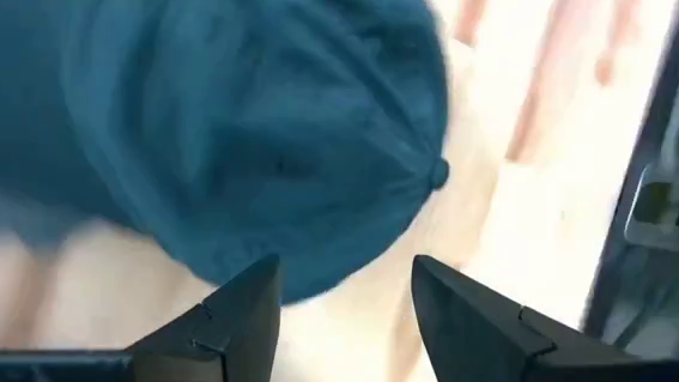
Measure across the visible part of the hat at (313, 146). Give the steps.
Physical size: about 14.4 cm
Edge pixels: (83, 146), (441, 146)
Size in pixels = 441 - 83 = 358 px
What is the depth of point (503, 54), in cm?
23.9
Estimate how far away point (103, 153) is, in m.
0.137
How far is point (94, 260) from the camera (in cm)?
19.5
